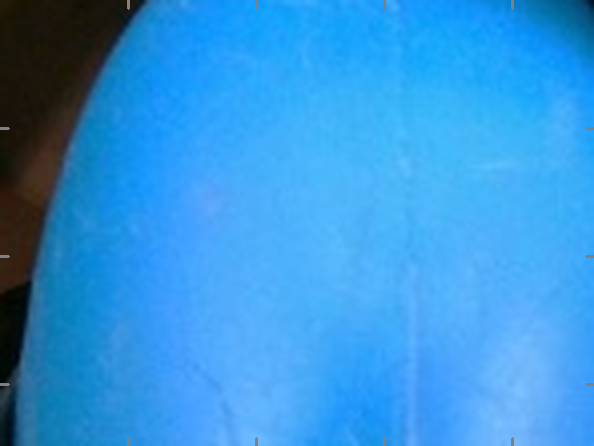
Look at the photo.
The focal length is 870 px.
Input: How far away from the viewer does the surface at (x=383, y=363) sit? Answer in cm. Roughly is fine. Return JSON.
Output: {"result_cm": 6}
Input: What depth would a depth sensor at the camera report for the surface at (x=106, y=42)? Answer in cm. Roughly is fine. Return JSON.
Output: {"result_cm": 21}
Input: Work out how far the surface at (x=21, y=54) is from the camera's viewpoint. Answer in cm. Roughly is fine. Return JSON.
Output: {"result_cm": 21}
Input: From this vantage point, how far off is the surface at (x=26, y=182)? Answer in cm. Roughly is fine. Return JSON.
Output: {"result_cm": 22}
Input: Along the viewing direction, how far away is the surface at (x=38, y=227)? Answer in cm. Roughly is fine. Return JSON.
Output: {"result_cm": 21}
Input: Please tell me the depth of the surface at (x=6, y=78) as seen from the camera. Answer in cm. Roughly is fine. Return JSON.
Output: {"result_cm": 21}
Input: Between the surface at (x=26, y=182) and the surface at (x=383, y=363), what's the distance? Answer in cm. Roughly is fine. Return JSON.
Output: {"result_cm": 17}
